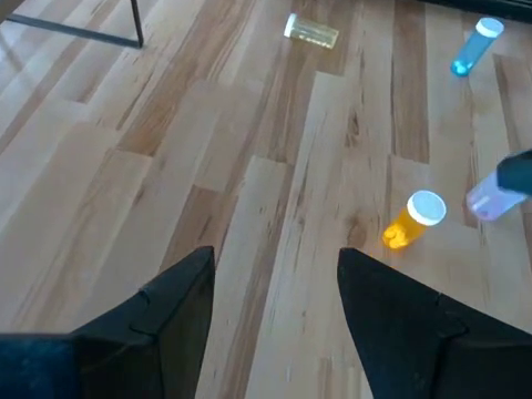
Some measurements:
- What's the left-right separation from the fingertips to the white cap near (x=427, y=206)?
- right: 11.9 centimetres
- Robot: what's my move to the blue bottle in my own frame, on all axes?
- right: 24.9 centimetres, up: 10.2 centimetres, forward: 33.1 centimetres
- If we only count the gripper's forward direction, how far is the white cap near (x=427, y=206) from the fingertips?
- about 15.0 centimetres
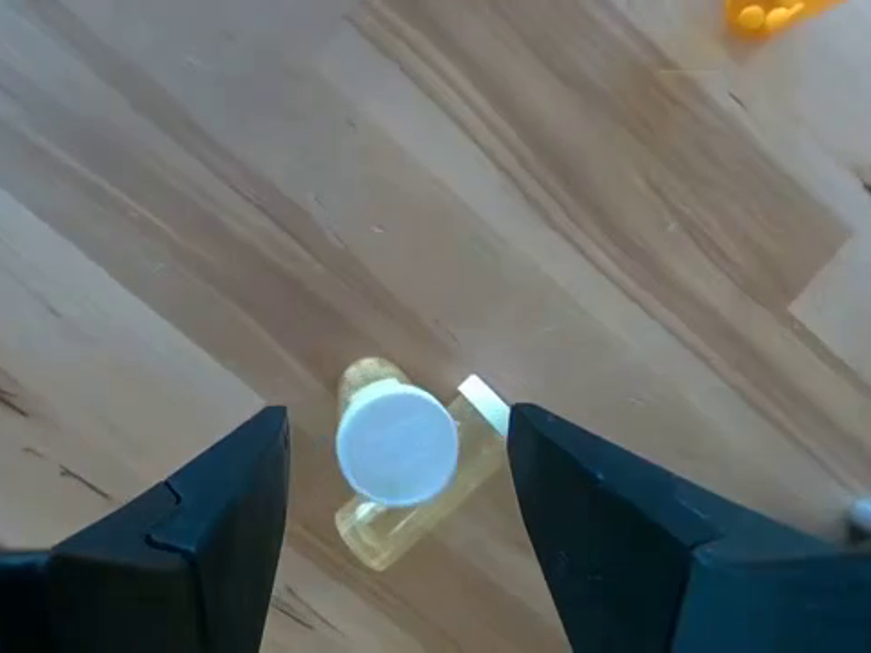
- What's the left-right separation from the fingertips to the white-capped yellow bottle?
- right: 0.3 centimetres
- If we only count the gripper's forward direction, how far is the white-capped yellow bottle from the fingertips?
- about 0.8 centimetres
